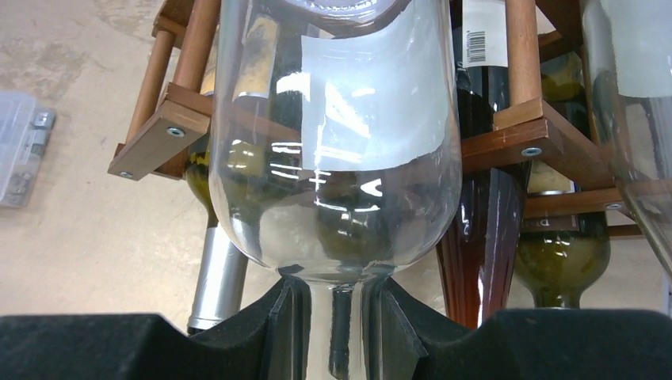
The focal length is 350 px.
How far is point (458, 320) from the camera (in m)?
0.20
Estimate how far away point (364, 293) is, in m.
0.12
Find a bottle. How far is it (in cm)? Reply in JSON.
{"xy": [563, 245], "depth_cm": 24.8}
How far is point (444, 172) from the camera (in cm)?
11.7
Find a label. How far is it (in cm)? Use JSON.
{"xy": [372, 82], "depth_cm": 11.1}
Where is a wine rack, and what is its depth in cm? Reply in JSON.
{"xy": [532, 134], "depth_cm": 13.2}
